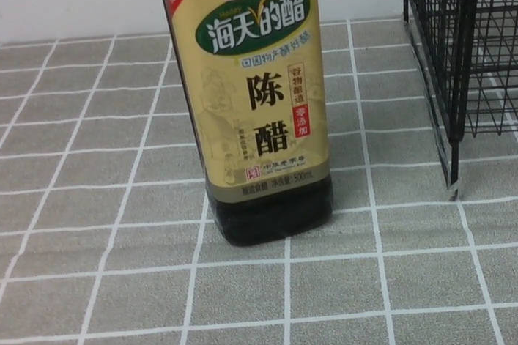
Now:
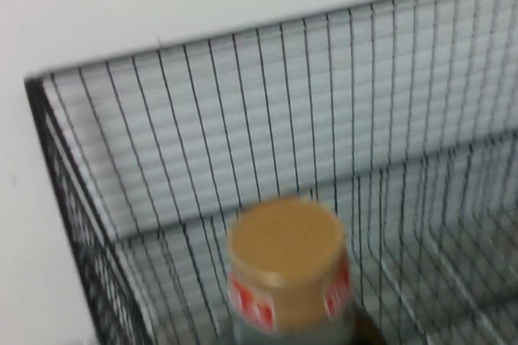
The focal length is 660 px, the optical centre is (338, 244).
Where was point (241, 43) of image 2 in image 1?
out of view
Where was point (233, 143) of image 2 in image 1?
out of view
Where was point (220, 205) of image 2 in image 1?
out of view
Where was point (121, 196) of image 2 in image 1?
out of view
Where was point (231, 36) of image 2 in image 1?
out of view
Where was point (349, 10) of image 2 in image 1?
out of view
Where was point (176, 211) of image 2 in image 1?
out of view
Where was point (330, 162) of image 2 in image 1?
out of view
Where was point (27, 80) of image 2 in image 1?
out of view
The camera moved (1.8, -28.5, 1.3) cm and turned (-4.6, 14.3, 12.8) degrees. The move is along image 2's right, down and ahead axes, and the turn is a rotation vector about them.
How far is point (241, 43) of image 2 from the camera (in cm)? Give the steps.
In image 1: out of view, so can't triangulate
Depth ≈ 37.1 cm
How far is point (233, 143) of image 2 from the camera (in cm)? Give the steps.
In image 1: out of view, so can't triangulate
Depth ≈ 42.2 cm
